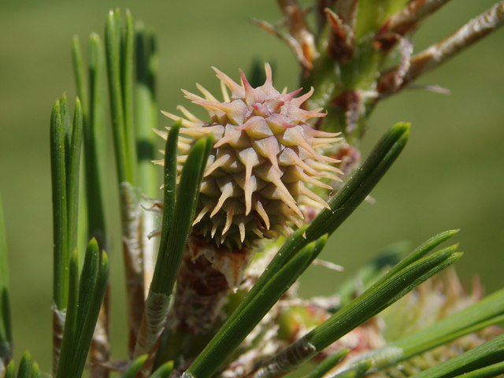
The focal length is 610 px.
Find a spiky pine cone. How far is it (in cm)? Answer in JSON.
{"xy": [255, 161], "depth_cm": 5.4}
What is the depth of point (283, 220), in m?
0.057
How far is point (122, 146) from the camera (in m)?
0.072
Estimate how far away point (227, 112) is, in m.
0.056
